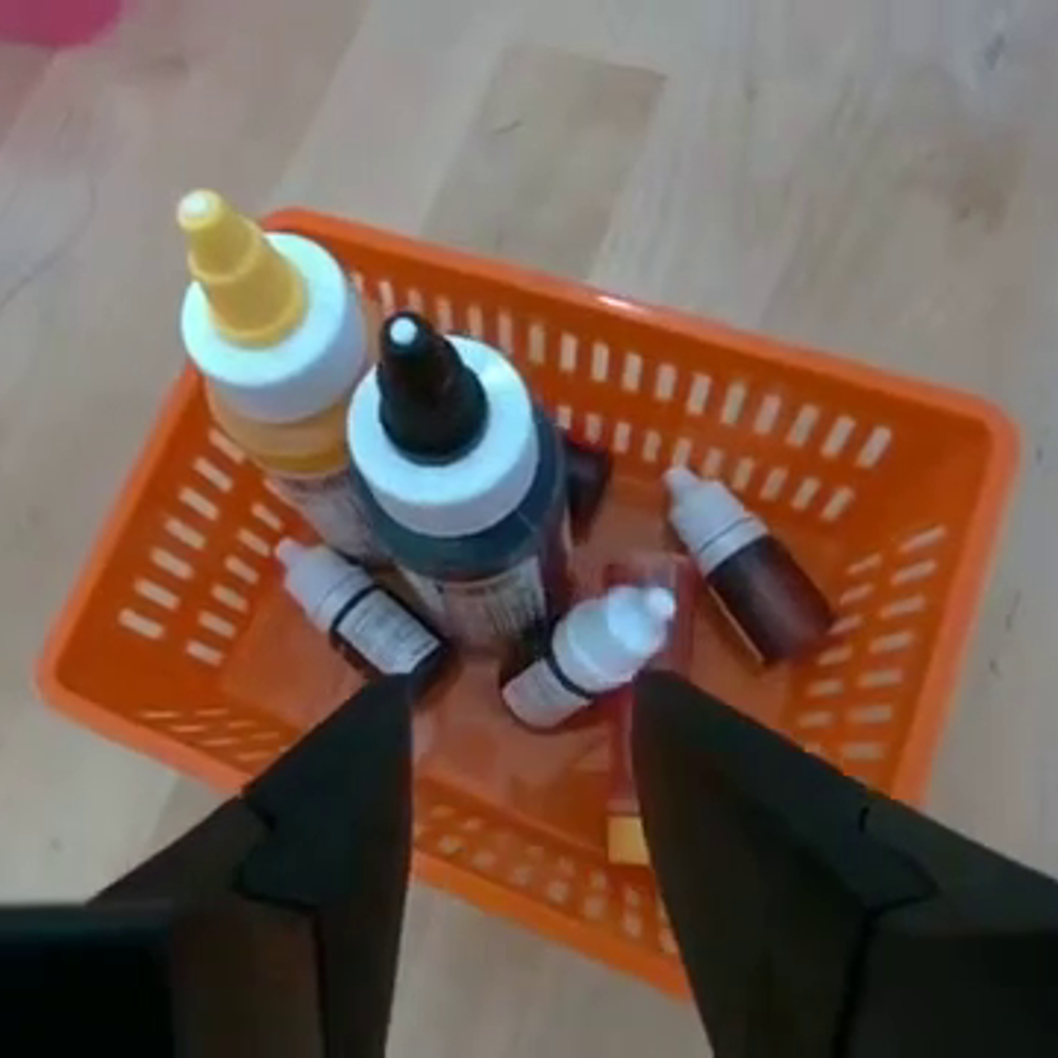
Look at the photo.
If the photo is rotated 90 degrees clockwise, which ends up farther right: the yellow-capped bottle near x=274, y=327 or the white cap near x=612, y=633?
a: the white cap b: the yellow-capped bottle
b: the yellow-capped bottle
Seen from the camera, which direction should I sweep my arm to get from the white cap near x=612, y=633 over to the yellow-capped bottle near x=274, y=327: left or right?
a: left b: right
a: left
Does dragging the orange bin near x=868, y=456 leftward take it away from the middle of the image?
a: yes b: no
b: no
